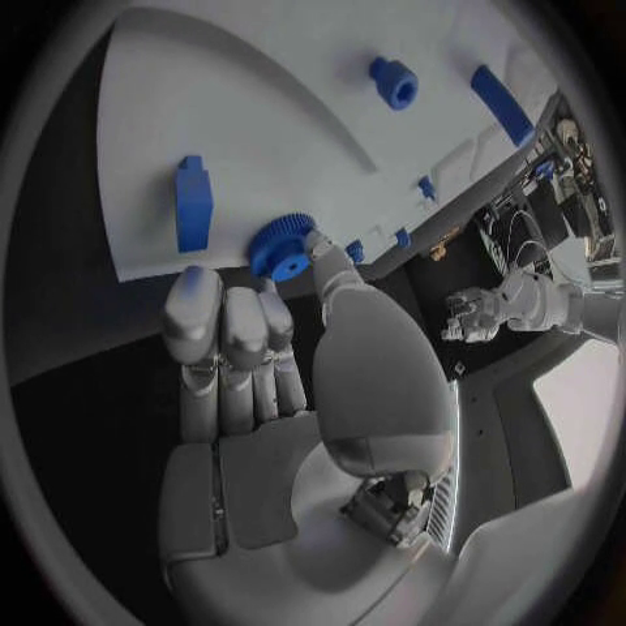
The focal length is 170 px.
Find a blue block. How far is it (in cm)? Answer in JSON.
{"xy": [193, 201], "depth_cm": 4.5}
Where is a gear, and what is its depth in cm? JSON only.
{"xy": [278, 244], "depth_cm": 11.7}
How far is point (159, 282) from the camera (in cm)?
10.7
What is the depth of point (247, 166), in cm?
6.9
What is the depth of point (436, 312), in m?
2.009
